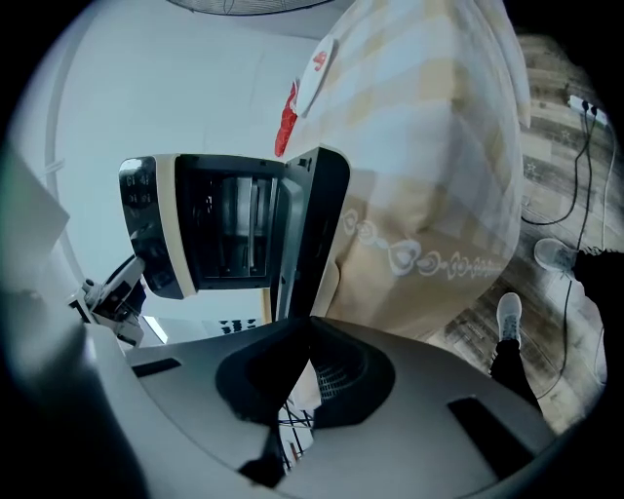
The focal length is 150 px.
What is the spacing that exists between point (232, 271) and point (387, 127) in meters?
0.28

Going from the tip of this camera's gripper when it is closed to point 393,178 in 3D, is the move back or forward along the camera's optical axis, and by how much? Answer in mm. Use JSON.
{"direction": "back", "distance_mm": 31}

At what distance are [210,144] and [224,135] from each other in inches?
2.53

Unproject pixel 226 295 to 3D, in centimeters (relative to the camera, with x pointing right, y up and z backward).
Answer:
(-49.9, -29.5, -76.6)

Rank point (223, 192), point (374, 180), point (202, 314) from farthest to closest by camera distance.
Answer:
point (202, 314)
point (223, 192)
point (374, 180)

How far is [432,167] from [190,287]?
33.9 centimetres

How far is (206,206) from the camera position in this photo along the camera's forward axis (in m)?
0.19

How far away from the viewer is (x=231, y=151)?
458mm

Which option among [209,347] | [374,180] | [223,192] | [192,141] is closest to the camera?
[209,347]

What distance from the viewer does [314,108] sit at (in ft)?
0.56

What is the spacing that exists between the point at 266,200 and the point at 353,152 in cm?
14.9

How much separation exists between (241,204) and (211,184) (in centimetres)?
5.3

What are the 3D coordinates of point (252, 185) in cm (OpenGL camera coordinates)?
(-8.8, 8.7, -19.9)

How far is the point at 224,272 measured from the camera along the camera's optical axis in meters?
0.24

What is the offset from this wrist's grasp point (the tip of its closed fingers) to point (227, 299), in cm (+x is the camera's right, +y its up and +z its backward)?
(-49.6, -27.2, -67.3)

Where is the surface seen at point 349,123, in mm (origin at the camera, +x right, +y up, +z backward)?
(33, 108, -107)

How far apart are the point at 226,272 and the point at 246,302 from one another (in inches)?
27.90

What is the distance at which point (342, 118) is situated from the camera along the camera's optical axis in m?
0.12

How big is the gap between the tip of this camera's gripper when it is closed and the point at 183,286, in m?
0.24

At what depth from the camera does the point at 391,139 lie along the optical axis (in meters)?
0.07

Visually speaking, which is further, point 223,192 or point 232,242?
point 232,242

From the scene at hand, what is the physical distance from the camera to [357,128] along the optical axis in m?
0.10

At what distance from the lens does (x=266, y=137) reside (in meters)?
0.47

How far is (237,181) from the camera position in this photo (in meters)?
0.19

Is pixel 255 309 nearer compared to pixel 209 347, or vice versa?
pixel 209 347

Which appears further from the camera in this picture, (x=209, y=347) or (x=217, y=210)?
(x=217, y=210)

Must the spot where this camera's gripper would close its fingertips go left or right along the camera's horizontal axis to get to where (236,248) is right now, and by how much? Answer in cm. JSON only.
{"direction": "left", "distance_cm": 12.1}
